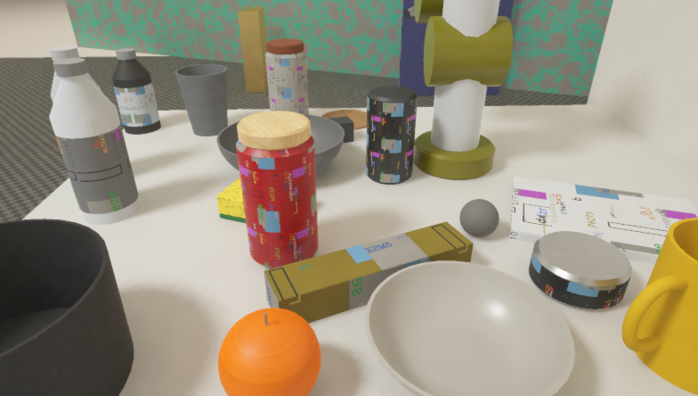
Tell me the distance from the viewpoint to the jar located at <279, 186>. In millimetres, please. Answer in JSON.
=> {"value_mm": 415}
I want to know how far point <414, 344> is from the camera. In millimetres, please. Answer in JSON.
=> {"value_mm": 375}
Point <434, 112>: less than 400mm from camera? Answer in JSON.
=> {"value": false}
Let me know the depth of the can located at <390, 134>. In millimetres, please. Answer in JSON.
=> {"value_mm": 590}
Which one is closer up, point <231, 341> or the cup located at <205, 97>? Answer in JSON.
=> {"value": "point <231, 341>"}
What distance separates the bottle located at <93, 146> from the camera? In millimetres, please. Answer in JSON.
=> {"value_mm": 497}
